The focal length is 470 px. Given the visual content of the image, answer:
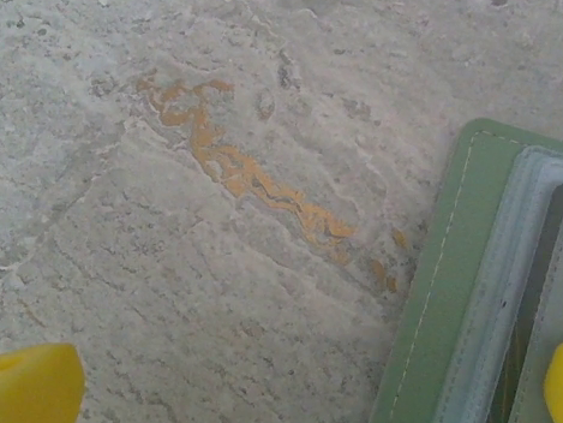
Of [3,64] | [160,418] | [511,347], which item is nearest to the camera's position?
[511,347]

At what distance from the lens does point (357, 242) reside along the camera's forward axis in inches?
4.43

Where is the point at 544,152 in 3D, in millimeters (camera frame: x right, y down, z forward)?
(59, -13, 102)

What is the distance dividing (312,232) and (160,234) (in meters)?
0.040

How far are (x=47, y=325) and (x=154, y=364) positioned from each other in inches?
1.28

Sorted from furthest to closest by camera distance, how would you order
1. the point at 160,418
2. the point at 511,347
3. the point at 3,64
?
1. the point at 3,64
2. the point at 160,418
3. the point at 511,347

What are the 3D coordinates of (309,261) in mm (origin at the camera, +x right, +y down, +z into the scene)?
(7, 12, 115)

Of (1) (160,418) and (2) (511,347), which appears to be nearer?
(2) (511,347)

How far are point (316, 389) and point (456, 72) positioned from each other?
0.272ft

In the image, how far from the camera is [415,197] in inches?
4.34

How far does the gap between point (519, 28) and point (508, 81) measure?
1.4 centimetres

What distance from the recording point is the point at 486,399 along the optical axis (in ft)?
0.328

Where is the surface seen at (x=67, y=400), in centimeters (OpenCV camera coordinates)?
(-4.1, 3.6, 9.3)

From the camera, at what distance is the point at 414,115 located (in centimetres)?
11.2

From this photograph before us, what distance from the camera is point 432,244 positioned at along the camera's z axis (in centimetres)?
10.7

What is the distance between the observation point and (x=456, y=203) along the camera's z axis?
106 mm

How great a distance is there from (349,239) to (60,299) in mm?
79

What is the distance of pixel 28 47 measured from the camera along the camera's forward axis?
0.140 metres

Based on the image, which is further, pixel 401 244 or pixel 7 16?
pixel 7 16

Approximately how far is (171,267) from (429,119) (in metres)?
0.074

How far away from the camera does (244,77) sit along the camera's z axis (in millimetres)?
123

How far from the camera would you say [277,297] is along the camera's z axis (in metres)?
0.116

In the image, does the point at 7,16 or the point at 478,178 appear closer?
the point at 478,178
